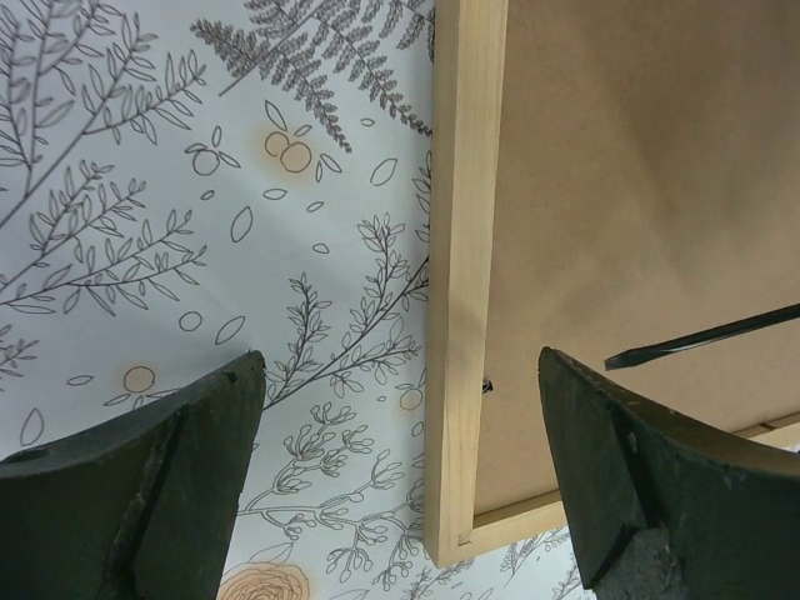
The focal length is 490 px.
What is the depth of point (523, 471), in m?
0.204
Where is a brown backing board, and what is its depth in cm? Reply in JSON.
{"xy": [648, 199], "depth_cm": 18.7}
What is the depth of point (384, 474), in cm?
18.7
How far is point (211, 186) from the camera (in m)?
0.133
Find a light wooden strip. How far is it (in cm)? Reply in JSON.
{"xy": [470, 25], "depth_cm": 13.7}
